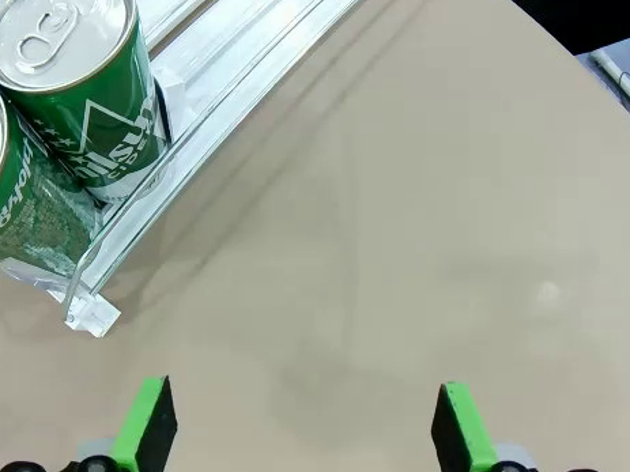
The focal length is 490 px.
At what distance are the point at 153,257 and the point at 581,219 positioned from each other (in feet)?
0.932

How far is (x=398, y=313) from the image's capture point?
27.6 cm

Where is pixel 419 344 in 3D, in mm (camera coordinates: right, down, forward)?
(61, 62, 275)

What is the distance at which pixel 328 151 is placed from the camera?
286mm

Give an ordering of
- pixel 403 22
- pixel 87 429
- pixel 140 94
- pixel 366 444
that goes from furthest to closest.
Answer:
pixel 403 22 → pixel 366 444 → pixel 87 429 → pixel 140 94

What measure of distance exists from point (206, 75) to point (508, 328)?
9.46 inches

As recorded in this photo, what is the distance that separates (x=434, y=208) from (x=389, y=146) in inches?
1.84

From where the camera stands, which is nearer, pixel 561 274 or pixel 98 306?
pixel 98 306

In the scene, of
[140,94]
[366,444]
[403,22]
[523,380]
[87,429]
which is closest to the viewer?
[140,94]

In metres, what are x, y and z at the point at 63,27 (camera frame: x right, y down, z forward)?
(-0.076, -0.065, 0.128)

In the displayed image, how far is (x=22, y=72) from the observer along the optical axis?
0.124 m

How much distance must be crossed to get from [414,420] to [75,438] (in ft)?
0.630

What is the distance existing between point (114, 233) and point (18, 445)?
0.135 meters

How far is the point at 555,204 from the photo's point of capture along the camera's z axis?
311 millimetres

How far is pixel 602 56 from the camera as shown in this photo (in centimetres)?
150.2

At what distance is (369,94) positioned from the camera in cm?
29.8

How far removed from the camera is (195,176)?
0.879ft

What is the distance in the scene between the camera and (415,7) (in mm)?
320

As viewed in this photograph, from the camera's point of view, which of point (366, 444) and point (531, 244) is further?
point (531, 244)

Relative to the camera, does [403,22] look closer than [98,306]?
No

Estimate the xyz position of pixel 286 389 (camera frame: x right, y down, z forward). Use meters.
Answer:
(-0.015, 0.083, 0.257)

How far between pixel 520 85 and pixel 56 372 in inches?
13.98

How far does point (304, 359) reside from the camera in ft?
0.858
